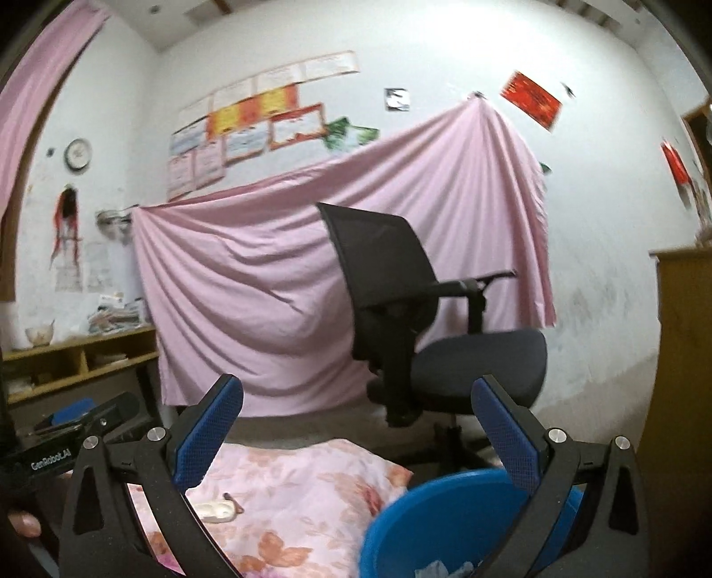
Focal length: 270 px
Seen from the camera, the blue bin at (x=445, y=520) lies at a depth of 26.5cm.
The actual distance between the blue bin at (x=445, y=520) and the spot at pixel (x=365, y=255) is close to 61.9cm.
Judging by eye, the spot at pixel (x=543, y=260) is 85.0cm from the camera.
In this image, the depth of the spot at pixel (x=279, y=206) is roughly 104.3cm.
Along the camera's viewing axis, the spot at pixel (x=386, y=163) is 101.1cm out.
When the spot at pixel (x=365, y=255) and the spot at pixel (x=334, y=149) are compared by distance to the camera, the closer is the spot at pixel (x=365, y=255).
The real-world distance between the spot at pixel (x=161, y=241) and the spot at pixel (x=316, y=77) is approximately 114.6cm.
In this image, the depth of the spot at pixel (x=316, y=77) is roughly 107.0cm.
